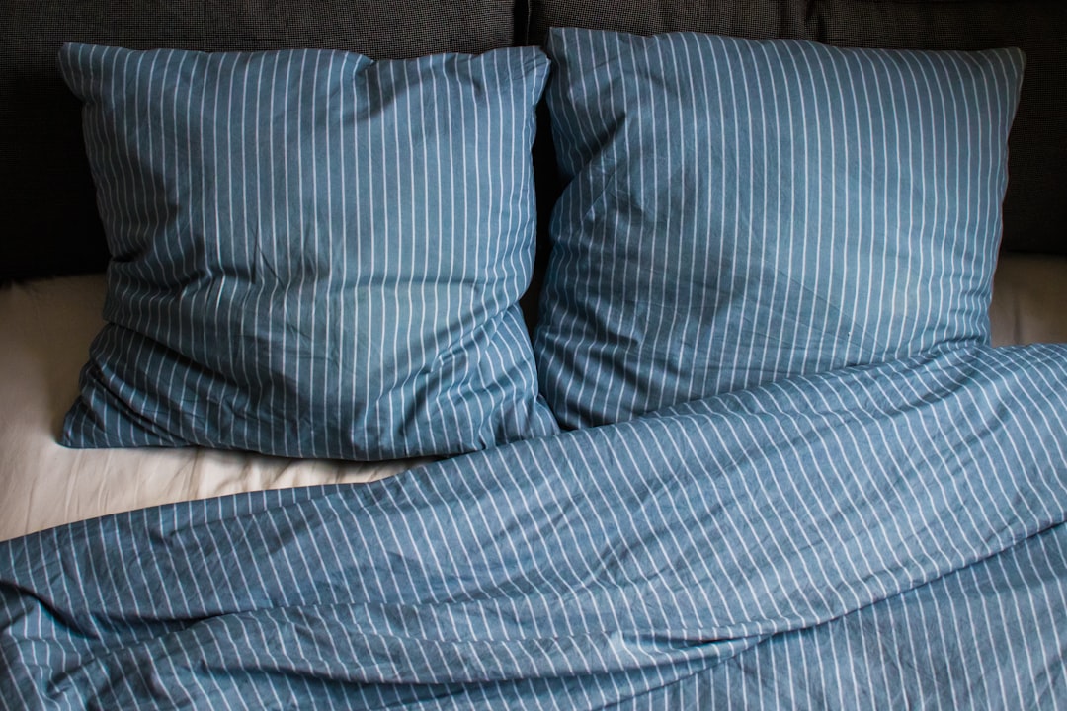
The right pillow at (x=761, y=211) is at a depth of 238 cm.
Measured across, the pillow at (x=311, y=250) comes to 66 cm.
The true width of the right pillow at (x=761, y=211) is 75 cm.
